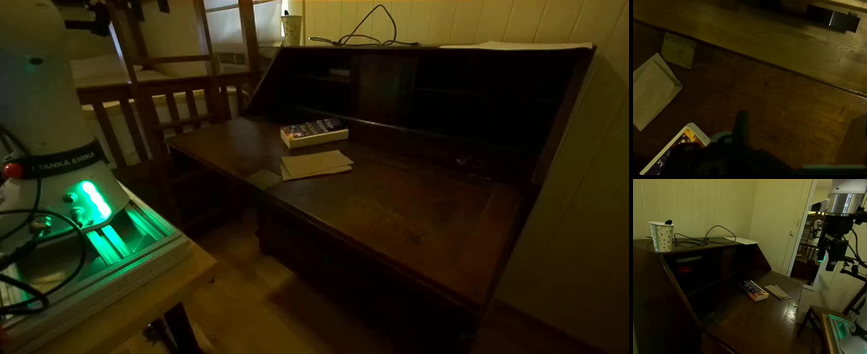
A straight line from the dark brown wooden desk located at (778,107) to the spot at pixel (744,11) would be 93.3 cm long.
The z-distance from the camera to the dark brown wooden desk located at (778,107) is 50.9 cm.
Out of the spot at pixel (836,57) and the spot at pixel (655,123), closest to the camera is the spot at pixel (655,123).
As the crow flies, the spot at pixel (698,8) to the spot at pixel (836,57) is 86.7 cm.
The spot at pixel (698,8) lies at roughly 136.3 cm from the camera.
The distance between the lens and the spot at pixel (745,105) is 52.4 cm.
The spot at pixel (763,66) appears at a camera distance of 50.1 cm.
